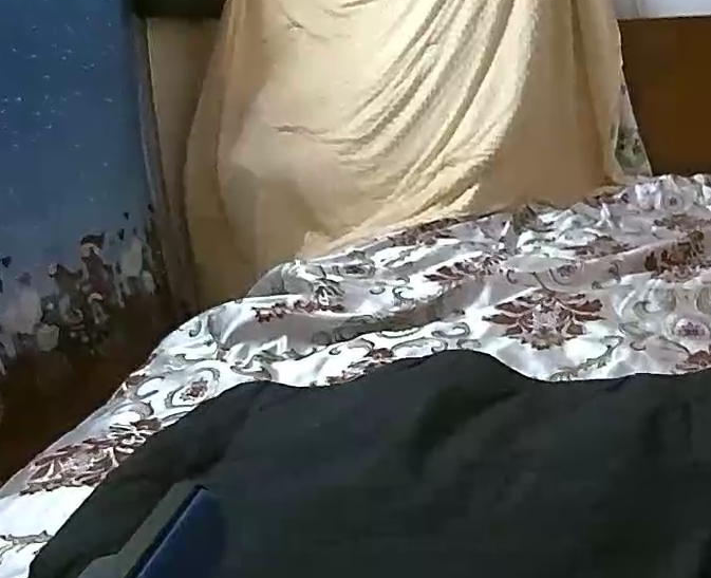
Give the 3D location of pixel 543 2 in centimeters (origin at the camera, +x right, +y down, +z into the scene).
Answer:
(48.2, -78.8, 160.0)

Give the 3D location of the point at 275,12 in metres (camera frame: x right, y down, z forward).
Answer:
(-0.263, -0.802, 1.786)

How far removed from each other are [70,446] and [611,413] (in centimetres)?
53.8

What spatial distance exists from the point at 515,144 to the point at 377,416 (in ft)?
4.20

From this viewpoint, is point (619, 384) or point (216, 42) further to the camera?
point (216, 42)

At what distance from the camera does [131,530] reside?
399mm

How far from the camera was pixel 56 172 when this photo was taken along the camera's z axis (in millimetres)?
1252

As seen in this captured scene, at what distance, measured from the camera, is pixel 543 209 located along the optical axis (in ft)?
5.18

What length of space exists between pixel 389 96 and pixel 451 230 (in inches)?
19.04

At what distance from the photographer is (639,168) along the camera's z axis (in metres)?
1.74

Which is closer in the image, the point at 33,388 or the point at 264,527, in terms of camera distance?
the point at 264,527

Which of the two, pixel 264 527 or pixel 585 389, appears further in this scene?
pixel 585 389

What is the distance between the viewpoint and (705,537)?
11.03 inches

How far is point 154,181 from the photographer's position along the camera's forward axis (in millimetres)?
1682

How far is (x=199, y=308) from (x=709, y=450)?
1606mm

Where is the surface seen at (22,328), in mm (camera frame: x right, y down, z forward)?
(-657, 71, 1151)

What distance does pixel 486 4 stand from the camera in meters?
1.61

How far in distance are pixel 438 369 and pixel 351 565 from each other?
19.7 centimetres

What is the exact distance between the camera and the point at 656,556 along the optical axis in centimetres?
27.7

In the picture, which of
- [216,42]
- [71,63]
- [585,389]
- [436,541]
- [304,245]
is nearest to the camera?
[436,541]

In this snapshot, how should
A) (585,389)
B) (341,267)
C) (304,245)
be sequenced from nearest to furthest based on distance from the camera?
(585,389) → (341,267) → (304,245)

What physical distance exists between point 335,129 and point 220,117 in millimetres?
334

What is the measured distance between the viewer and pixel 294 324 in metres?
0.90
